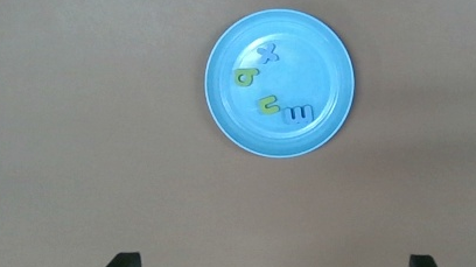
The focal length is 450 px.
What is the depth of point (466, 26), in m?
0.62
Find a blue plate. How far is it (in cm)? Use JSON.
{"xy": [280, 75], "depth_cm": 62.3}
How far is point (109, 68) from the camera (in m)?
0.62
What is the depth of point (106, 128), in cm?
63.0
